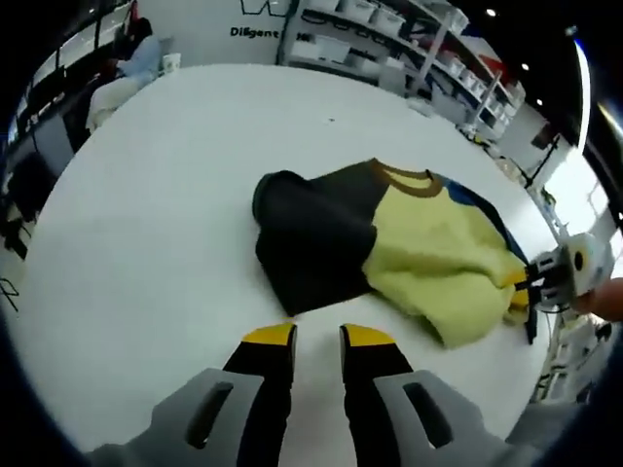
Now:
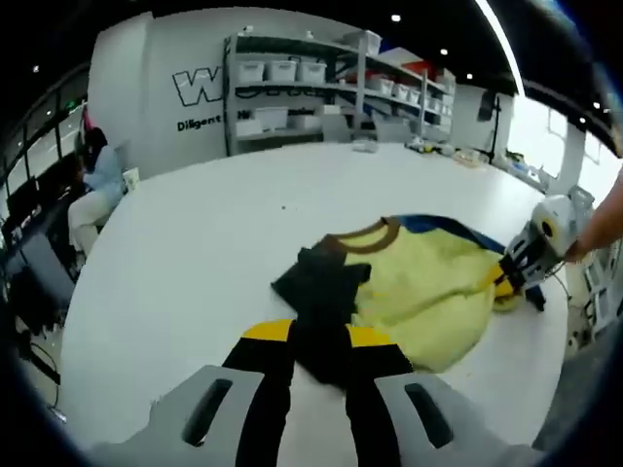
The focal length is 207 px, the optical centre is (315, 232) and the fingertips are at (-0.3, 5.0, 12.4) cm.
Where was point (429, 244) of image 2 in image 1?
[464, 217]
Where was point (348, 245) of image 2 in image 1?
[392, 177]
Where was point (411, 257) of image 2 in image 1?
[447, 218]
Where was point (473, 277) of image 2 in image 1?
[498, 269]
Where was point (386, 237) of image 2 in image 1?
[428, 190]
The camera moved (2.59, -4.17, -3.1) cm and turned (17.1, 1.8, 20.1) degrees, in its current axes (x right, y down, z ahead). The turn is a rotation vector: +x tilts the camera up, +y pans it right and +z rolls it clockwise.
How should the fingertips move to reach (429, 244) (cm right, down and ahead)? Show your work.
In image 1: (464, 217)
Lens distortion: too large to triangulate
Depth ≈ 30.4 cm
Right of the camera ≈ 18.8 cm
Down from the camera ≈ 1.9 cm
From the fingertips = (right, down, depth) − fingertips = (18.8, 1.9, 30.4) − (-0.3, 5.0, 12.4) = (19.1, -3.1, 18.0) cm
If I closed now, would that point be between the fingertips? no
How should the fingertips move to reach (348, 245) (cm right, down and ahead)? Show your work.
In image 1: (392, 177)
Lens distortion: too large to triangulate
Depth ≈ 30.0 cm
Right of the camera = (x − centre x) × depth ÷ focal length = (348 − 315) × 30.0 ÷ 207 = 4.8 cm
Down from the camera = (y − centre y) × depth ÷ focal length = (245 − 232) × 30.0 ÷ 207 = 1.9 cm
From the fingertips = (right, down, depth) − fingertips = (4.8, 1.9, 30.0) − (-0.3, 5.0, 12.4) = (5.1, -3.1, 17.6) cm
If I closed now, would that point be between the fingertips? no
